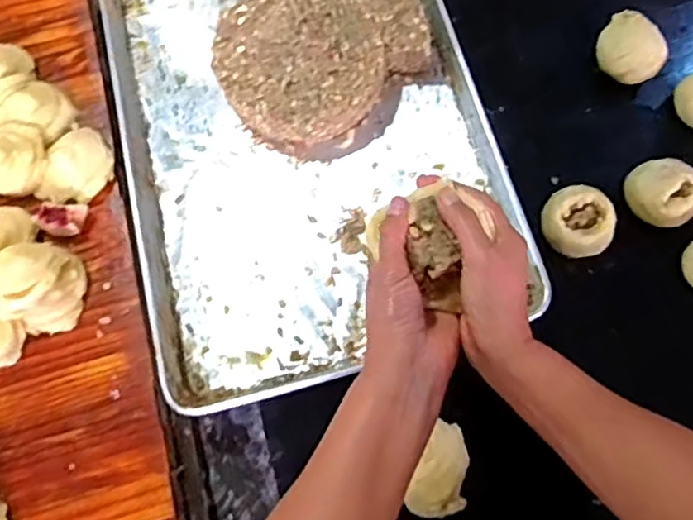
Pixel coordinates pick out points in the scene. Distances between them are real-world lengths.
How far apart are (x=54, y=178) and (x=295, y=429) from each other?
38.3 centimetres

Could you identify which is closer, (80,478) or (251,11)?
(80,478)

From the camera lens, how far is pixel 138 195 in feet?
2.349

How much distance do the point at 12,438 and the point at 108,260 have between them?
0.197 m

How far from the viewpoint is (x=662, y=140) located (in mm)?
741

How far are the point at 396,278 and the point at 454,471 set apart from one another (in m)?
0.300

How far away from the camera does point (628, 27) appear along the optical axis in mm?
723

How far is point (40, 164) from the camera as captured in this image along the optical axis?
73.1 centimetres

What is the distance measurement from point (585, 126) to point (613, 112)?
0.122 ft

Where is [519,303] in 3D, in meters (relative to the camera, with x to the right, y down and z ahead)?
(0.123, 0.030, 0.451)

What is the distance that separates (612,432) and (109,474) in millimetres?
482

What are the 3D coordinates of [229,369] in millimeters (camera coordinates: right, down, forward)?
(-121, 113, 695)

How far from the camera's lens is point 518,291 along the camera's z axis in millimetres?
453

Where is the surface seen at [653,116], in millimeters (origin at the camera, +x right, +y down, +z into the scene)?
(374, -176, 749)

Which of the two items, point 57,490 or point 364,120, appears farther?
point 364,120

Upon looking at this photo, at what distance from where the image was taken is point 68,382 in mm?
693

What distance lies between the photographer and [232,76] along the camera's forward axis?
0.732m

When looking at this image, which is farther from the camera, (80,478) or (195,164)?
(195,164)

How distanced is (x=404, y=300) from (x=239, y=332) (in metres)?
0.310

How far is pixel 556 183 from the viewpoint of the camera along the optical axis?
2.417ft

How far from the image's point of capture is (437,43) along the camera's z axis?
0.769m
